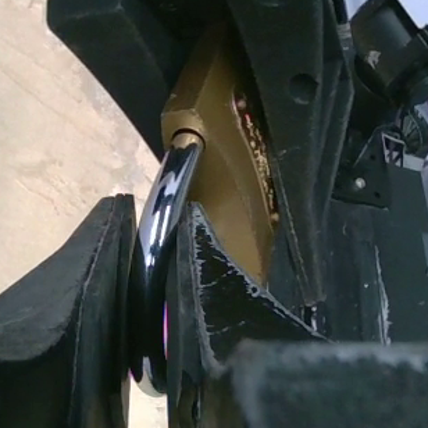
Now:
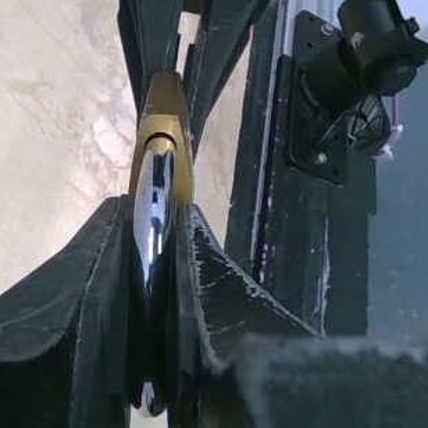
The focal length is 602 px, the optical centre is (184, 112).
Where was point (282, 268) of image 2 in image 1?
[336, 311]
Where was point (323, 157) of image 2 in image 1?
[360, 182]
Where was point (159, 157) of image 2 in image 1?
moved
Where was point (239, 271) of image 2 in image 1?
on the gripper
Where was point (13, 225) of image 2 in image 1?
hidden
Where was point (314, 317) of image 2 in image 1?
hidden
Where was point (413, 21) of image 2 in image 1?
out of view
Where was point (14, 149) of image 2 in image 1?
[29, 236]
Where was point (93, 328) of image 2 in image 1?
on the gripper
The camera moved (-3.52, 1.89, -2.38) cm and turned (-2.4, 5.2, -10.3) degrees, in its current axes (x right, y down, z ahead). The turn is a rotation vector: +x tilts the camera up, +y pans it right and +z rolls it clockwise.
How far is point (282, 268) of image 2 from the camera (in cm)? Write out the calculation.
In image 1: (336, 311)
Lens distortion: small
Corrected for the turn = (336, 311) rotated by (2.4, -5.2, 10.3) degrees = (243, 299)
Shift in x = 243 − 282 = -39 px
Pixels from centre = 243 − 184 = 59 px
Depth = (focal length × move right − pixels from centre × move ahead) / shift = (602 × (-3.52) − 59 × (-2.38)) / (-39) = (-2119.04 − (-140.42)) / (-39) = -1978.62 / (-39) = 50.7 cm
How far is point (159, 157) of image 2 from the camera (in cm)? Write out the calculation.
In image 1: it moved, so can't triangulate
Depth ≈ 15.0 cm
